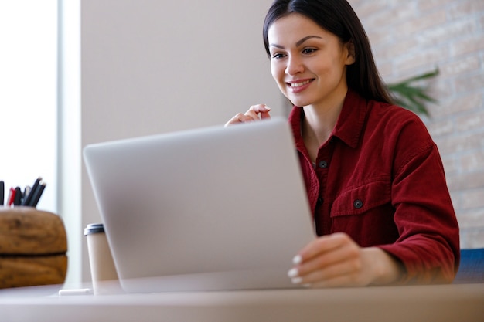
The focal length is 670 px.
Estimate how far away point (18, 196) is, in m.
1.21
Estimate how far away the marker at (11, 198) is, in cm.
122.1
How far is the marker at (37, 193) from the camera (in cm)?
115.9
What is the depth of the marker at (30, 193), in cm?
117.1
